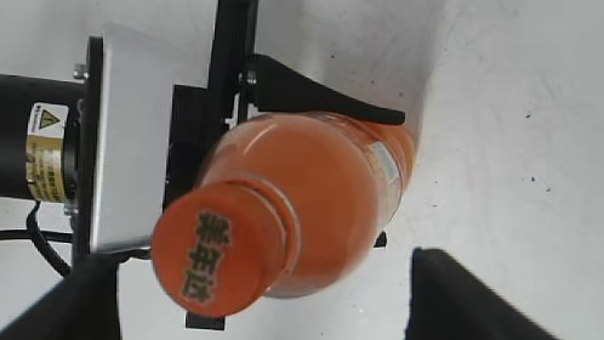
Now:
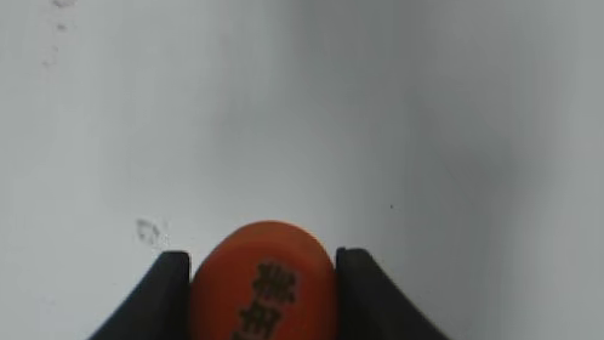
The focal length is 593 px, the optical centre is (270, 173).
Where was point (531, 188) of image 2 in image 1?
out of view
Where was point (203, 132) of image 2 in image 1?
out of view
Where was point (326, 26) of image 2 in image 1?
out of view
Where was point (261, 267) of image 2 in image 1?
moved
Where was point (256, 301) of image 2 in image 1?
moved
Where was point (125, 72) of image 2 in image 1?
out of view
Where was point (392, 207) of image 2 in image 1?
out of view
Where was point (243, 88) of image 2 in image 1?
out of view
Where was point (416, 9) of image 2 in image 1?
out of view
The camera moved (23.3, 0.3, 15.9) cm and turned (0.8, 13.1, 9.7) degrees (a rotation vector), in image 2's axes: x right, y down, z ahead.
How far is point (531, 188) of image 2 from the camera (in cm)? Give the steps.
Match in image 1: out of view, so can't triangulate
Depth ≈ 19.2 cm
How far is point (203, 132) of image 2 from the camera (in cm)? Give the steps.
Match in image 1: out of view, so can't triangulate
Depth ≈ 19.3 cm
